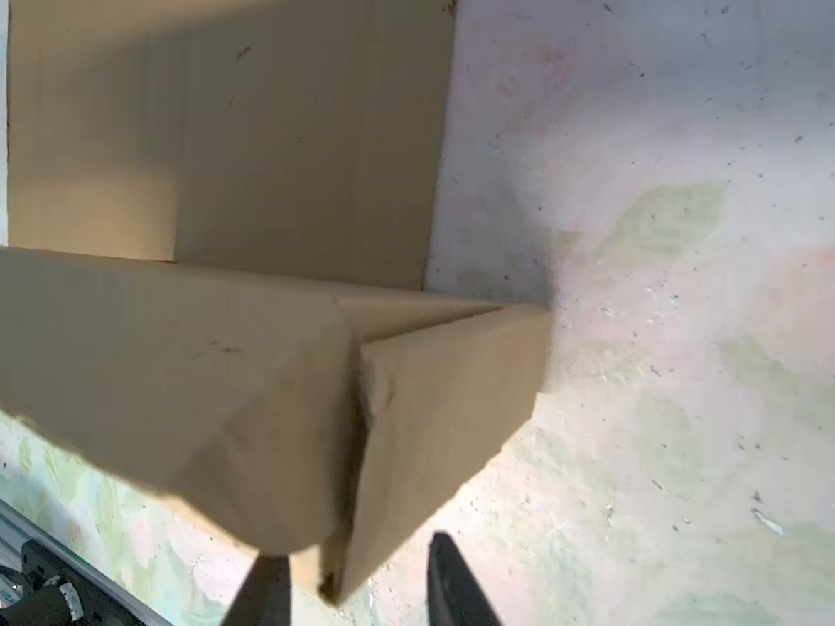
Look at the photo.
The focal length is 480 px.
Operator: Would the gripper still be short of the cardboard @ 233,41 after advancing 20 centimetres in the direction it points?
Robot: Yes.
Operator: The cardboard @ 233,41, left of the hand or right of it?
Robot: Pretty sure it's left.
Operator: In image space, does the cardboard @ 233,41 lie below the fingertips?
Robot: No.
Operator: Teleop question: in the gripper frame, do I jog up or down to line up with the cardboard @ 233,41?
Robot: Move the gripper up.
